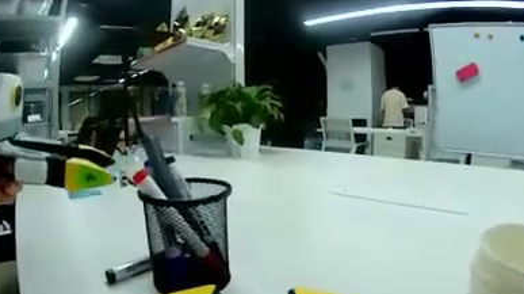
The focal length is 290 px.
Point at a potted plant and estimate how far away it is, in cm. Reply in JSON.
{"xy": [236, 110], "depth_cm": 108.8}
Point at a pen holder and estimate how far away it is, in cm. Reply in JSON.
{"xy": [188, 239], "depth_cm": 23.1}
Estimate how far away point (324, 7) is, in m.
4.051
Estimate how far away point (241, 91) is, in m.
1.099
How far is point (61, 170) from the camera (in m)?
0.215
